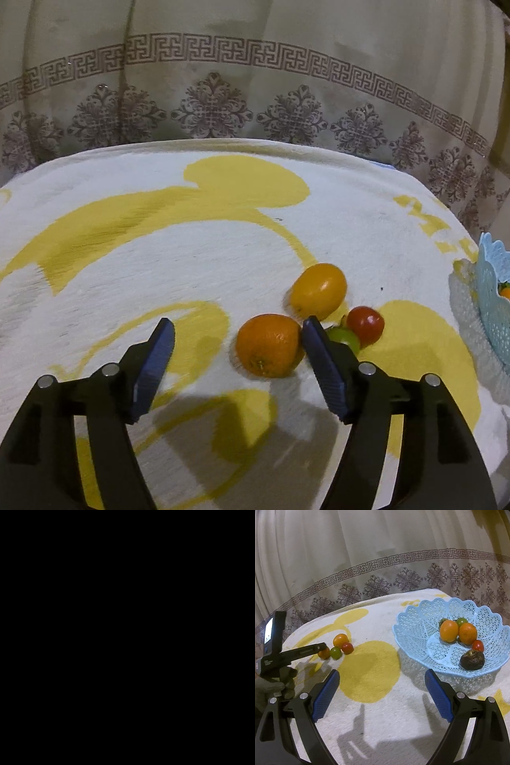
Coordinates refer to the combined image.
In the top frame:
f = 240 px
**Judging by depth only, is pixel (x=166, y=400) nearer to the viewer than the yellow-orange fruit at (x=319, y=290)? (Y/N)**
Y.

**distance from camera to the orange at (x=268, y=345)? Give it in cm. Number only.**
11.4

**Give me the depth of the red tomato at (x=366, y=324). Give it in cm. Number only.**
14.4

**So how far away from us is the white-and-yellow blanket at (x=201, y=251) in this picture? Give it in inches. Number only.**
7.4

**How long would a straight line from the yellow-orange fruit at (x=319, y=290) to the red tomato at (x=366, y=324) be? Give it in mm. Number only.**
41

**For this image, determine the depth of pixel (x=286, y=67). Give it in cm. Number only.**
31.1

